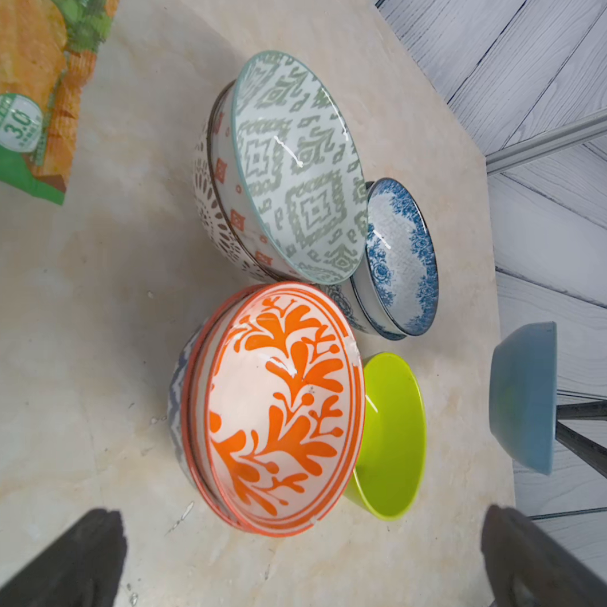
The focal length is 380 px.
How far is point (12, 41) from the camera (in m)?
0.145
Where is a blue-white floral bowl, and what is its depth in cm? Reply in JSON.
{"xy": [401, 255], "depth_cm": 33.7}
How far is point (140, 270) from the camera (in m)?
0.213
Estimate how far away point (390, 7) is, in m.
0.510
